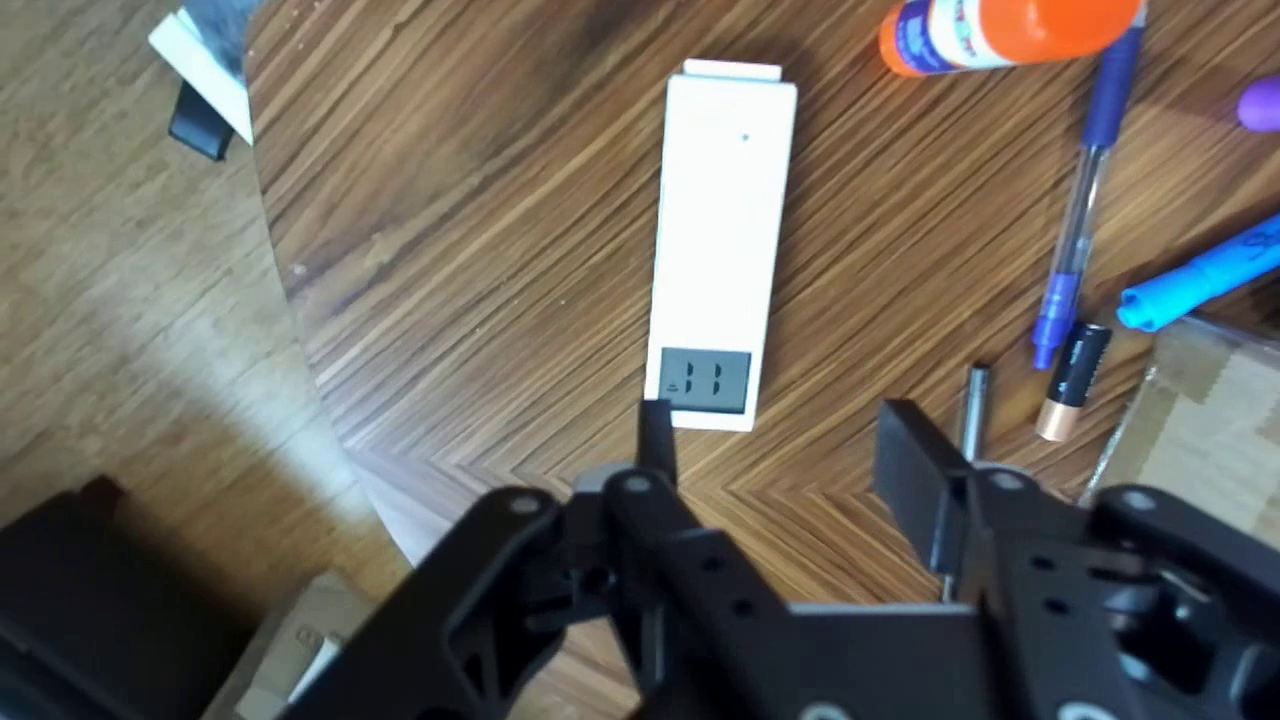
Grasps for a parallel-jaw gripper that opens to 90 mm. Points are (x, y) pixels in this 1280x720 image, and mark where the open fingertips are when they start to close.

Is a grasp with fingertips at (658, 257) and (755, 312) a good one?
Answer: No

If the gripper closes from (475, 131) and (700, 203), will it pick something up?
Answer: No

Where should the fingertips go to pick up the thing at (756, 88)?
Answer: [[627, 246], [796, 257]]

